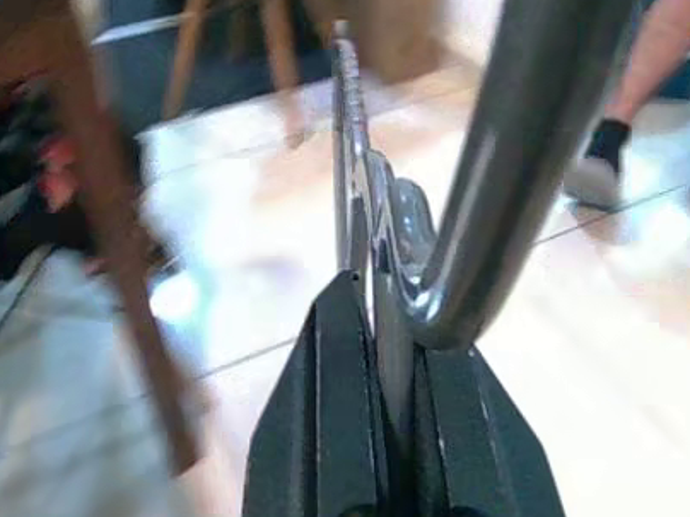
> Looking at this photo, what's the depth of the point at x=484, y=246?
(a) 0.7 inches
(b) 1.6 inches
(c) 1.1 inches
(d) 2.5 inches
(d) 2.5 inches
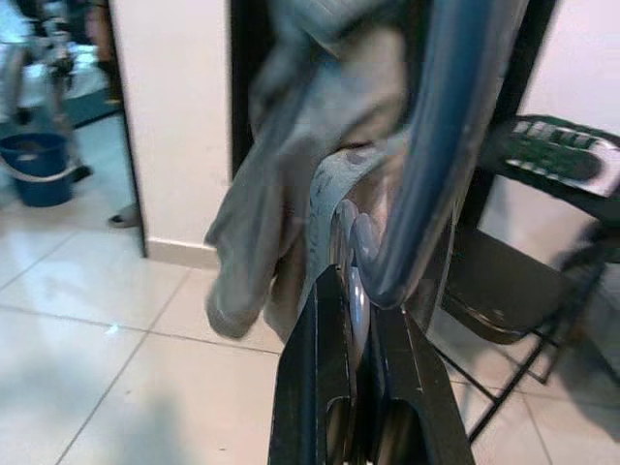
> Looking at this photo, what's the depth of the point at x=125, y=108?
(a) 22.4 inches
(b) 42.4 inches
(b) 42.4 inches
